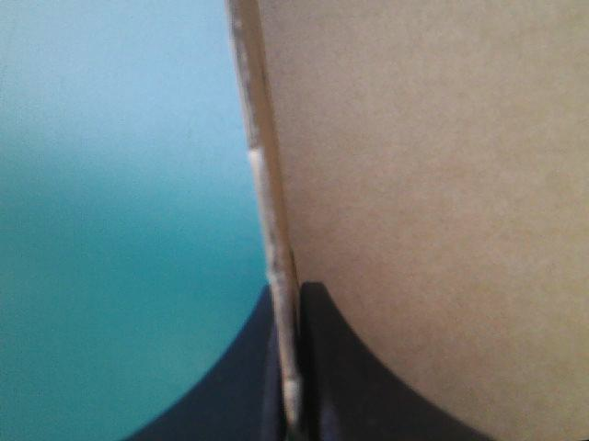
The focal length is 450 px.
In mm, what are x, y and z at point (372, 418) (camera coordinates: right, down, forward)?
(11, 30, 62)

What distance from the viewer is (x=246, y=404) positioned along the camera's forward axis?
6.7 cm

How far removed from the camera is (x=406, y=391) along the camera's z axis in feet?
0.23

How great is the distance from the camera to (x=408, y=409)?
65 millimetres

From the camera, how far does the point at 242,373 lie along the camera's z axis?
76 mm

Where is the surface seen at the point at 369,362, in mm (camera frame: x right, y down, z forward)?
(14, 29, 80)

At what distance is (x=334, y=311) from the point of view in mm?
99

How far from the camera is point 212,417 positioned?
0.06 meters

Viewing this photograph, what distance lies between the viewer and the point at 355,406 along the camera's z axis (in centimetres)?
6.6

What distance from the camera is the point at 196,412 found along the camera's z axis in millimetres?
65

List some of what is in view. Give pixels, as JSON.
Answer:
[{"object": "raised board", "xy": [275, 231]}]
